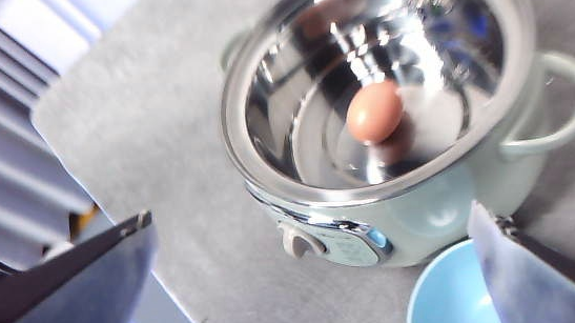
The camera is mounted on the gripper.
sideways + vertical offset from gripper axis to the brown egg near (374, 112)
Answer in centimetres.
4.6 cm right and 4.9 cm down
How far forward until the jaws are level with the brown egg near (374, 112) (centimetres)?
24.1 cm
